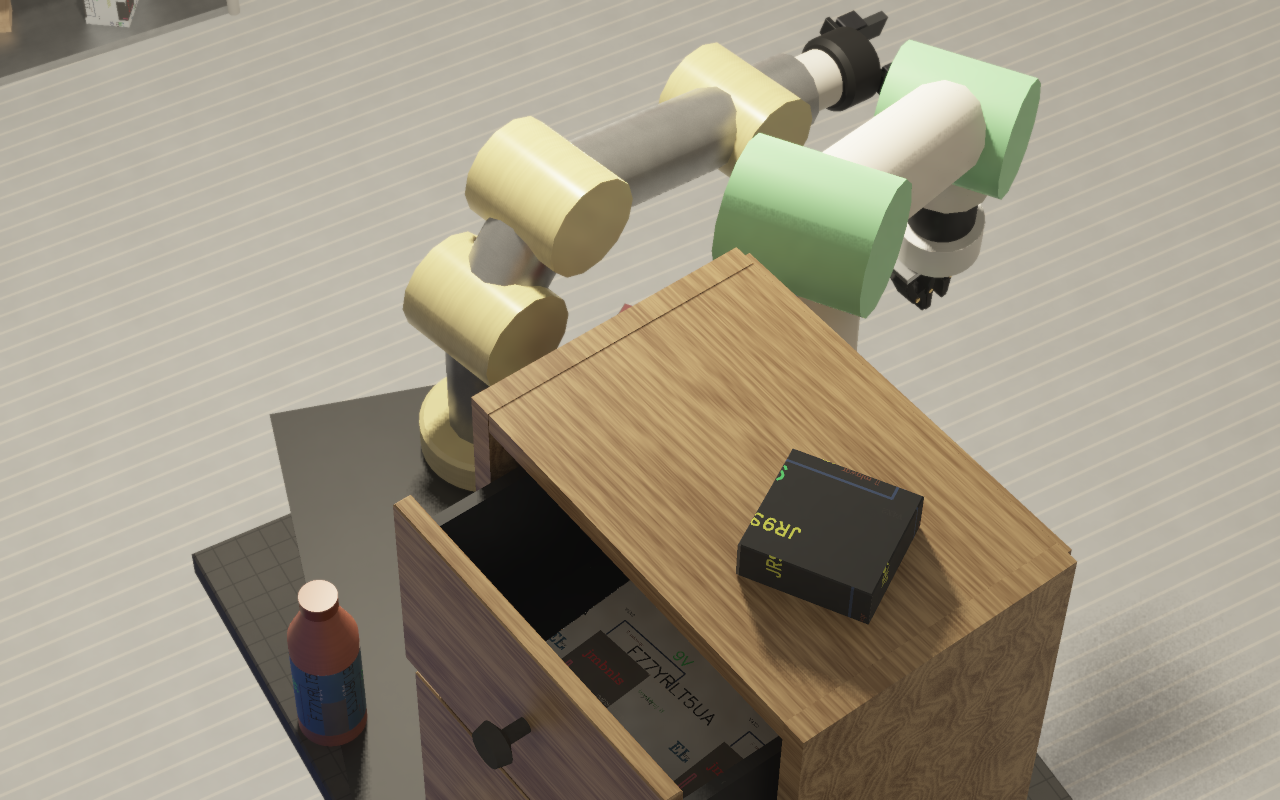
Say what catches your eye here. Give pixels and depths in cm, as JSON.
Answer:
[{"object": "box", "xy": [829, 536], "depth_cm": 152.3}]

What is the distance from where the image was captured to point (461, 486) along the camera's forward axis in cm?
244.1

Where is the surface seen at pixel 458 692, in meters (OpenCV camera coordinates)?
(-0.105, 0.169, 1.653)

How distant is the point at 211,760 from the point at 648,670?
5.590ft

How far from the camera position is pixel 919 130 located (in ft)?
6.664

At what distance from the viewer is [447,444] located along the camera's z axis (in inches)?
95.83

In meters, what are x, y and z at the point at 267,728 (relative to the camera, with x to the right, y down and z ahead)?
(-0.428, 0.378, 3.294)

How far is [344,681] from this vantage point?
2.218 meters

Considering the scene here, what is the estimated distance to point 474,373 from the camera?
2.335 m

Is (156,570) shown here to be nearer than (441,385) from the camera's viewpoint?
No

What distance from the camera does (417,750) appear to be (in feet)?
7.466

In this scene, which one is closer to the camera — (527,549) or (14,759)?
(527,549)

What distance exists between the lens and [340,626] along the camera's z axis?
218.6 cm

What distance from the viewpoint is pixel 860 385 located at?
1627 millimetres

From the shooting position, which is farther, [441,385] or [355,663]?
[441,385]

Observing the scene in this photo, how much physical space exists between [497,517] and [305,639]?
1.882ft

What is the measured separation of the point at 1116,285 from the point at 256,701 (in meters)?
1.260

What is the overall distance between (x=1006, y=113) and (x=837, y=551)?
2.338 ft
